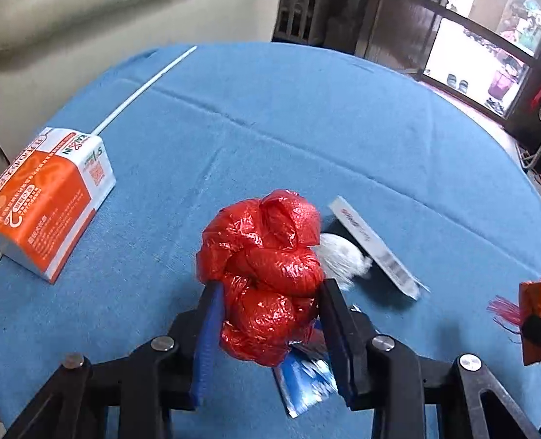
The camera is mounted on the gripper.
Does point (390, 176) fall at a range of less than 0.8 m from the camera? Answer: Yes
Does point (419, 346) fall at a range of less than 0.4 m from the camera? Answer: Yes
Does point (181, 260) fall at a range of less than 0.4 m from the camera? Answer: Yes
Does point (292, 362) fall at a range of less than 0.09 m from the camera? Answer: No
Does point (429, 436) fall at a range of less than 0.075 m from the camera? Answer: No
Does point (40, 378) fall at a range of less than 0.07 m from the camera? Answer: No
